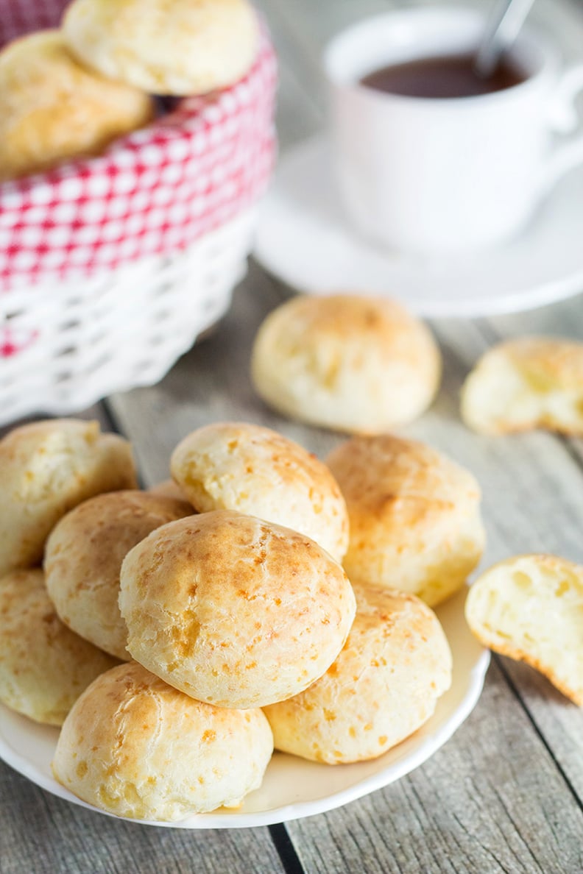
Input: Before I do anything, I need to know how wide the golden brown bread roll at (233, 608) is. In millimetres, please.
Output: Approximately 52 millimetres.
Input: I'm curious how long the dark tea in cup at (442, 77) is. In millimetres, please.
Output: around 61 millimetres
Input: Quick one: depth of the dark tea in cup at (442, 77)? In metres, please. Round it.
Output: It's 0.54 metres away.
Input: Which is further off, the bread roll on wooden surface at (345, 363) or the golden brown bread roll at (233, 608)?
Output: The bread roll on wooden surface is the more distant one.
